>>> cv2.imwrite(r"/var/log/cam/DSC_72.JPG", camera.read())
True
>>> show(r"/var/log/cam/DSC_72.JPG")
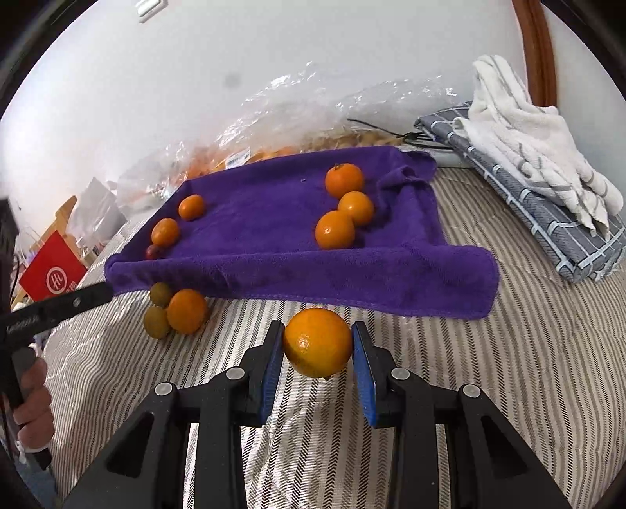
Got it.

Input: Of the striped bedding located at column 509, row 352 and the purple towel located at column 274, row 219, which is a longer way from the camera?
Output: The purple towel
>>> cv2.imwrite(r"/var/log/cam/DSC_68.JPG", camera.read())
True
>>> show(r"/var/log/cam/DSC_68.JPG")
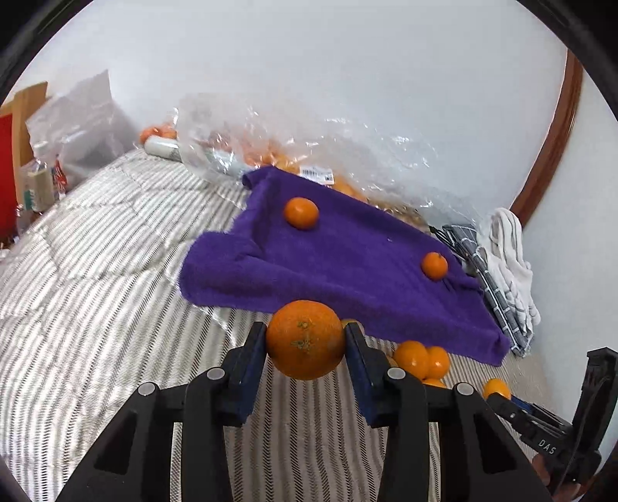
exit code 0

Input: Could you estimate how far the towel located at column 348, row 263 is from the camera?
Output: 10.3 inches
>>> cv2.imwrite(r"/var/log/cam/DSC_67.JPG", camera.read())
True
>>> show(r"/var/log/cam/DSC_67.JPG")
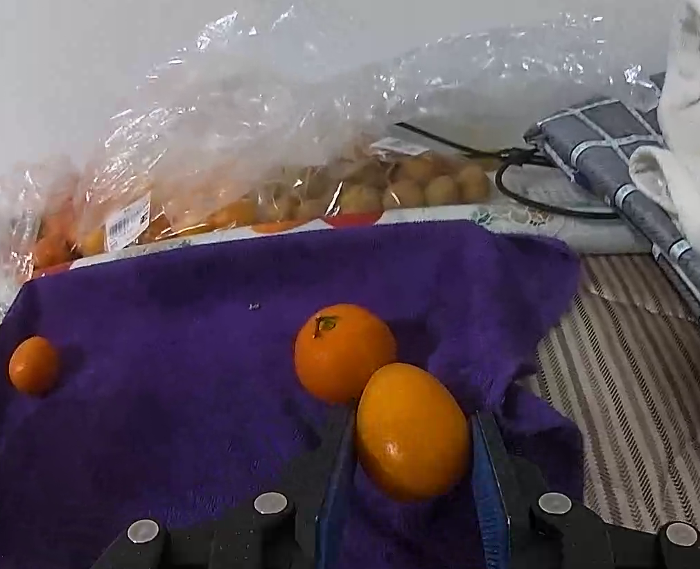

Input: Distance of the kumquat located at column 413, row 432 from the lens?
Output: 3.9 inches
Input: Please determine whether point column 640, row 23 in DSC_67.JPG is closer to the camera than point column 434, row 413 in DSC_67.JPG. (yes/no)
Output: No
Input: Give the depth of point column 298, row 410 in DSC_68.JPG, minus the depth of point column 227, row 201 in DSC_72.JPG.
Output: -7.4 inches
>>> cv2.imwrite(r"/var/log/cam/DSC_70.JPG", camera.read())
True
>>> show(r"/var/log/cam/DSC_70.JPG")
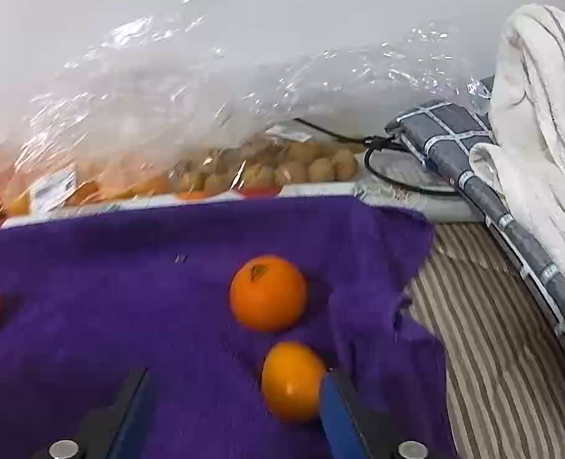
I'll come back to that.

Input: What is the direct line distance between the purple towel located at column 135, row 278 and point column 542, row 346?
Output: 10.8 inches
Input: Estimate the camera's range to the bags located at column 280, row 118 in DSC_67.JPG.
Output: 11.2 inches
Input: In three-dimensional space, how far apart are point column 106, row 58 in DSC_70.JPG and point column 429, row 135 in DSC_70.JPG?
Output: 11.3 inches
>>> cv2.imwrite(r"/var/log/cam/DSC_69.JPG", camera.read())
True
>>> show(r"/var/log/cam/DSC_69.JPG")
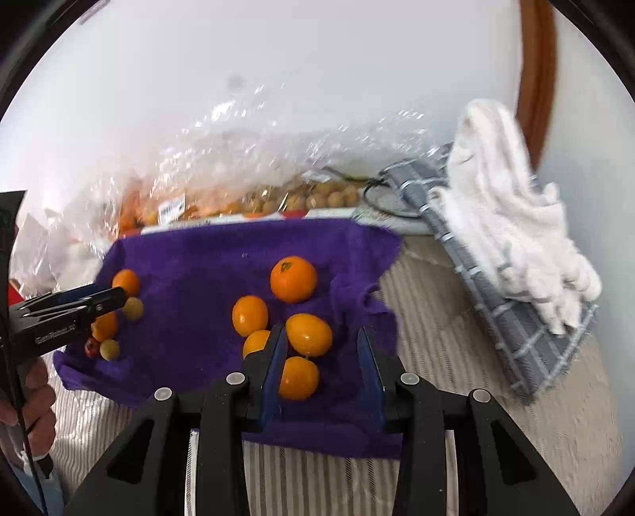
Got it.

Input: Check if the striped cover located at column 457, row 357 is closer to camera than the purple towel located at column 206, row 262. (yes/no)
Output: Yes
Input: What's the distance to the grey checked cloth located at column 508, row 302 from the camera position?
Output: 6.8 inches
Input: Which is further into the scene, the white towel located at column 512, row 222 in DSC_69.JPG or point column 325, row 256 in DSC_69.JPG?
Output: Point column 325, row 256 in DSC_69.JPG
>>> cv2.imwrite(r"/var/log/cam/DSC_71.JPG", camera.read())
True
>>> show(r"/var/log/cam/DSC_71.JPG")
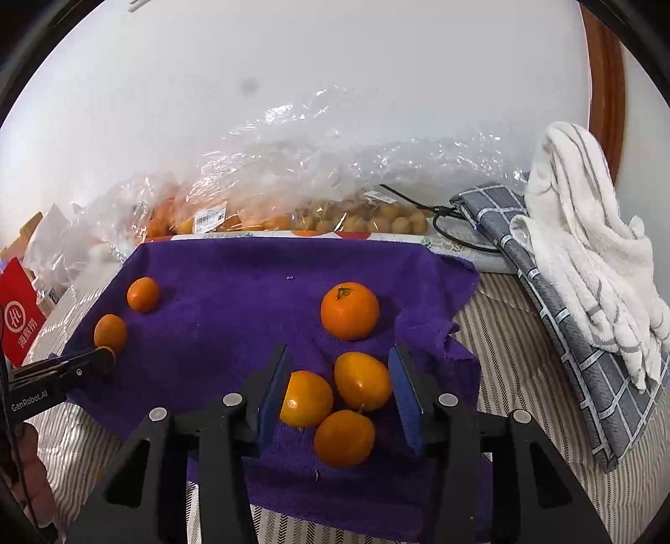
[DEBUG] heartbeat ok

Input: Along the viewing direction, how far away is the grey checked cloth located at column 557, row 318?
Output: 5.6 inches
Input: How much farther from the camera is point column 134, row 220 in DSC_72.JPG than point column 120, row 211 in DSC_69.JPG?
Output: 5.1 inches
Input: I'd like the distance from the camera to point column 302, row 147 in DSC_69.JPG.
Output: 10.5 inches
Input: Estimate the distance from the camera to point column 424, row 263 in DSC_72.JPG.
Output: 5.1 inches
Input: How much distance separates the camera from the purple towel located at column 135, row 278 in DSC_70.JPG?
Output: 9.8 inches
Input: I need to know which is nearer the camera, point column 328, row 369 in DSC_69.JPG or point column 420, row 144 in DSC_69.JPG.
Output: Point column 328, row 369 in DSC_69.JPG
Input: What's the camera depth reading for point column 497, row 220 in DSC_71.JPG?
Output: 8.2 inches
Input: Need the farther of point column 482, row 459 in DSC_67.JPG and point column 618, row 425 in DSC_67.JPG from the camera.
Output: Point column 618, row 425 in DSC_67.JPG
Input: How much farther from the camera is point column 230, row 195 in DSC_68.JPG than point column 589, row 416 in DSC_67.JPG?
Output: 5.1 inches
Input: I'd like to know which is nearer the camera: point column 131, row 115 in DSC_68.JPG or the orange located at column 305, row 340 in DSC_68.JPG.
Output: The orange located at column 305, row 340 in DSC_68.JPG
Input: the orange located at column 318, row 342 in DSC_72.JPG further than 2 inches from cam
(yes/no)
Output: Yes
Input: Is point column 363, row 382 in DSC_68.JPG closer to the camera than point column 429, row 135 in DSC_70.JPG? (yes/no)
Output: Yes
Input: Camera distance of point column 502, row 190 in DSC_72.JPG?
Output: 7.2 inches
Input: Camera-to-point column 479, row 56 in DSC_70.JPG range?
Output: 13.9 inches
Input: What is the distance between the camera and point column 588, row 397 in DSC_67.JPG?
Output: 6.2 inches
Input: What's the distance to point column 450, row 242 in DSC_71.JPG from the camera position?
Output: 9.4 inches
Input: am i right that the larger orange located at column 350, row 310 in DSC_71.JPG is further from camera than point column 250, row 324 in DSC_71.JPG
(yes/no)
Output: No
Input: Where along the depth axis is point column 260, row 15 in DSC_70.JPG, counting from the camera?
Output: 12.4 inches
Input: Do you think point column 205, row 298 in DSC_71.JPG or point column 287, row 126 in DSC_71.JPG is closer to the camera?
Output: Point column 205, row 298 in DSC_71.JPG
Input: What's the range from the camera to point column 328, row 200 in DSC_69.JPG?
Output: 12.3 inches
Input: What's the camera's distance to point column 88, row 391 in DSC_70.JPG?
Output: 7.1 inches
